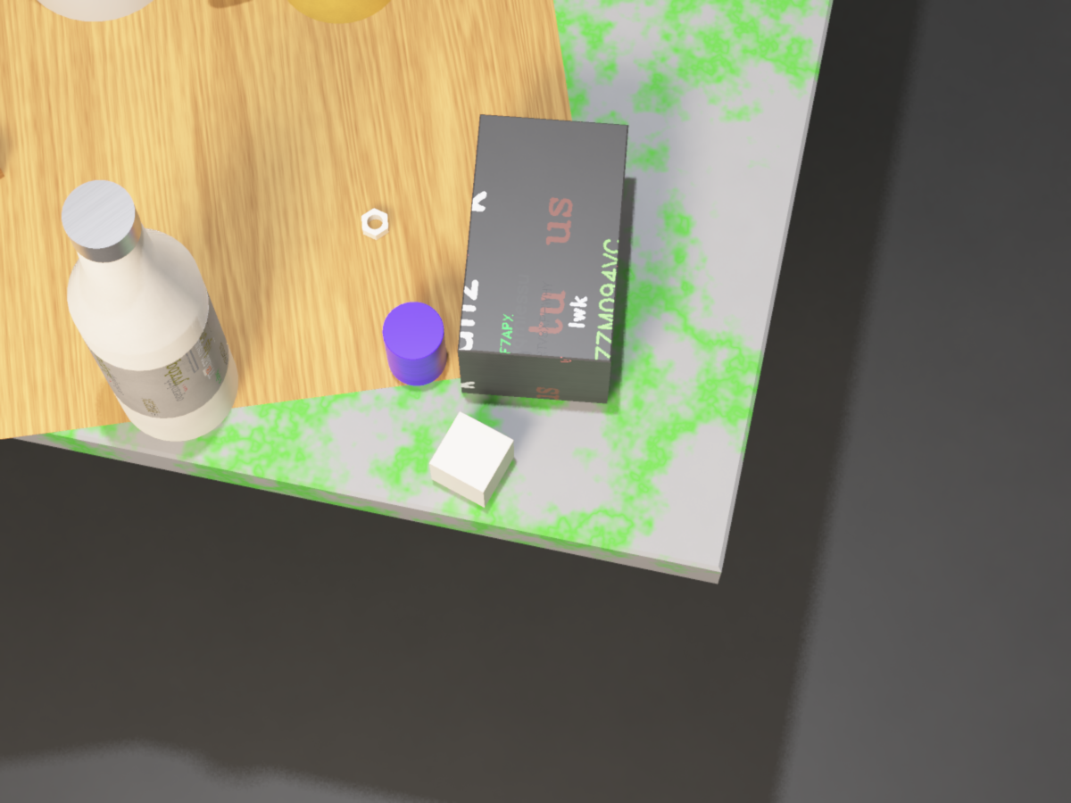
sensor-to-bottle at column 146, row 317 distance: 105.5 centimetres
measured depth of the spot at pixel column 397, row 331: 117.6 centimetres
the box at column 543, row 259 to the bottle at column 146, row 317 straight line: 20.4 centimetres
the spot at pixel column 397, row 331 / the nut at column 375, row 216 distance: 8.6 centimetres
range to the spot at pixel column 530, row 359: 115.0 centimetres
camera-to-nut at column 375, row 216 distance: 123.5 centimetres
